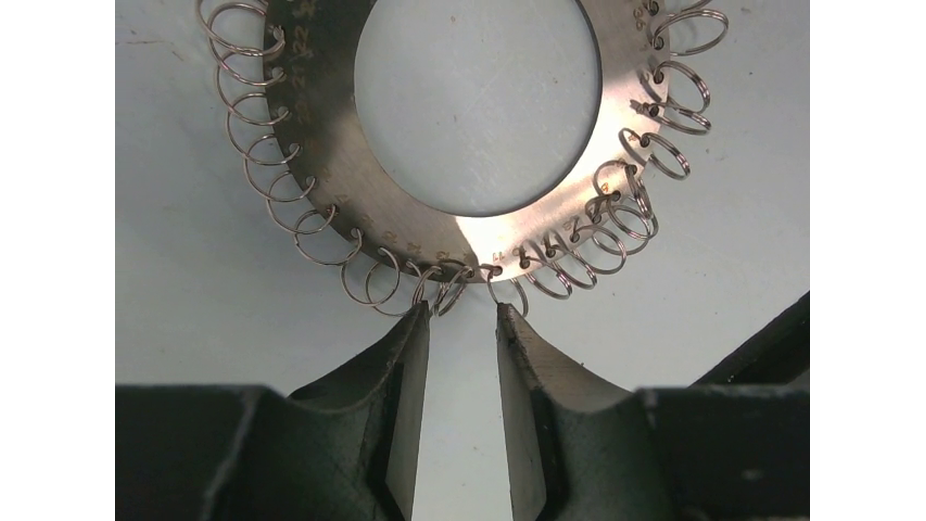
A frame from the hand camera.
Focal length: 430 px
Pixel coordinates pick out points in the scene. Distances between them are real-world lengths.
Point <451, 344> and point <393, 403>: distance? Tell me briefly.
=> About 98 mm, straight-line.
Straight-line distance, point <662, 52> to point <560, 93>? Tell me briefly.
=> 41 mm or so.
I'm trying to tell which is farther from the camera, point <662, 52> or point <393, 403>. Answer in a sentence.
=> Point <662, 52> is further.
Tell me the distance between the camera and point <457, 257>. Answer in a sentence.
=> Its depth is about 165 mm.
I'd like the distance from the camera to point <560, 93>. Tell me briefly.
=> Depth: 152 mm.
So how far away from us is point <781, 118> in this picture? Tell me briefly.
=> About 172 mm from the camera.
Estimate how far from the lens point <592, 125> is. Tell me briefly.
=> 158 mm or so.
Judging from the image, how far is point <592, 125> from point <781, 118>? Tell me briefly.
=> 83 mm
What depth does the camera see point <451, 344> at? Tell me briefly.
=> Somewhere near 180 mm.
